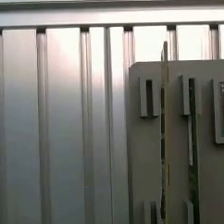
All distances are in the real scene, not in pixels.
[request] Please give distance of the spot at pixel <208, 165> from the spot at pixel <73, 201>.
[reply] 12.6 cm
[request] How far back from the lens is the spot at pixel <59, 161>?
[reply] 33.6 cm
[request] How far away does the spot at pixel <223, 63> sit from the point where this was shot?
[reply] 32.5 cm
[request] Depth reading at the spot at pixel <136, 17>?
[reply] 33.8 cm
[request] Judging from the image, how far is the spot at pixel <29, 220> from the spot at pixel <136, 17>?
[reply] 21.1 cm
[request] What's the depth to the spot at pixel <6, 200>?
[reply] 33.8 cm
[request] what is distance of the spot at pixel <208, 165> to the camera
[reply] 32.1 cm
